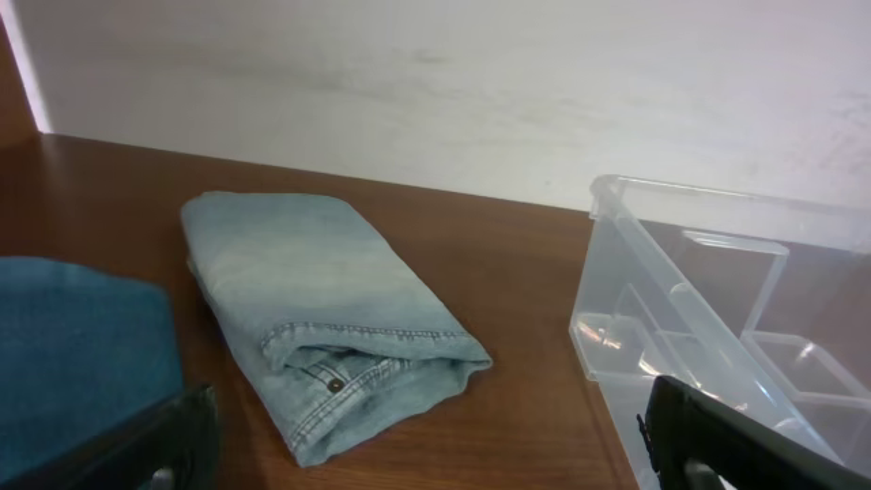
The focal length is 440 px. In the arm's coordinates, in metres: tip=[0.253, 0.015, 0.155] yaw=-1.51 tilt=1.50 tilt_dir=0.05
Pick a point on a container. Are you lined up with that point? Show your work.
Container: at (724, 301)
Going straight down, the gripper lands: below the image
Error right in the image ≈ 0.274 m
Error up in the image ≈ 0.247 m
Image right, in the arm's axes = (cos(yaw), sin(yaw)) = (cos(-1.51), sin(-1.51)) = (0.061, -0.998)
Image up, in the arm's axes = (-sin(yaw), cos(yaw)) = (0.998, 0.061)
Move = error right · image right + error up · image up = 0.274 · (0.061, -0.998) + 0.247 · (0.998, 0.061) = (0.263, -0.258) m
New position = tip + move = (0.253, 0.015) + (0.263, -0.258) = (0.516, -0.243) m
Distance to move = √(0.263² + (-0.258)²) = 0.368 m
Lined up (within 0.02 m)? 0.368 ≥ 0.02, so no
